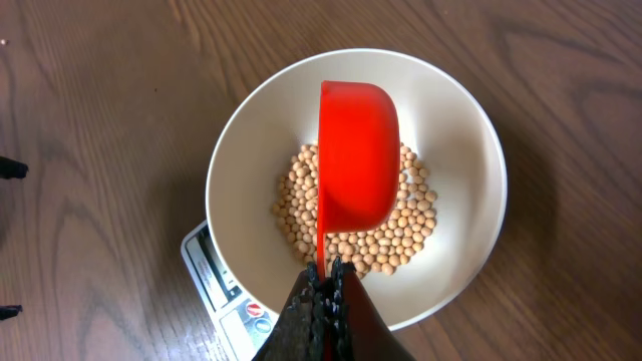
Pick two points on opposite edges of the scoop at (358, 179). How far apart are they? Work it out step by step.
Real span ≈ 2.6 cm
Edges: (319, 179), (398, 180)
Apparent span = sqrt((398 - 319)^2 + (180 - 179)^2) = 79 px
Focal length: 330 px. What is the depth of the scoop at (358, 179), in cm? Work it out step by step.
Depth = focal length * real span / apparent span = 330 * 2.6 / 79 = 10.9 cm
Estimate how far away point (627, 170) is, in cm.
24.3
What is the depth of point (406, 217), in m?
0.225
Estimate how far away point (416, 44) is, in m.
0.319
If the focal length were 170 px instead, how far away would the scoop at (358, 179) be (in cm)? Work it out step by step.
Depth = focal length * real span / apparent span = 170 * 2.6 / 79 = 5.6 cm
